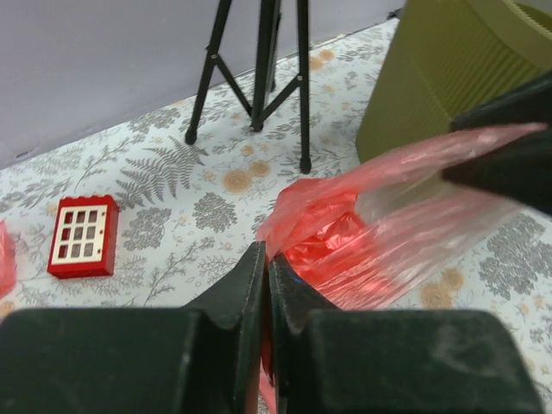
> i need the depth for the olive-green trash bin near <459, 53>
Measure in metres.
Its depth is about 0.285 metres.
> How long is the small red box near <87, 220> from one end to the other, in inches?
4.0 inches.
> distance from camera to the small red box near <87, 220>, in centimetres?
I'd estimate 41.1 centimetres.
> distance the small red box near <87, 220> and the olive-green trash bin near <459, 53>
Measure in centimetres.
I'd say 43.0 centimetres.
